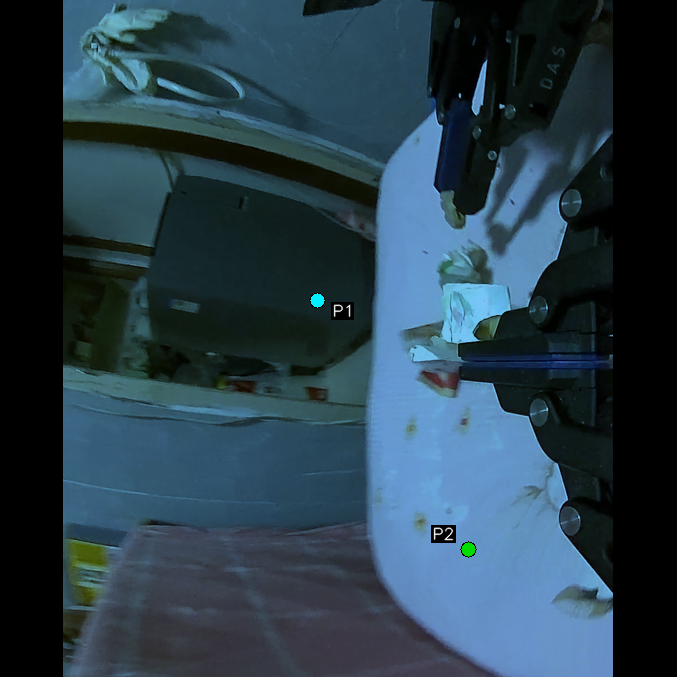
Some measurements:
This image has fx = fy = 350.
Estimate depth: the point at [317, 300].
roughly 118 centimeters
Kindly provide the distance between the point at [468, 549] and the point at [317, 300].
roughly 106 centimeters
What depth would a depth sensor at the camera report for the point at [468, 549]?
roughly 16 centimeters
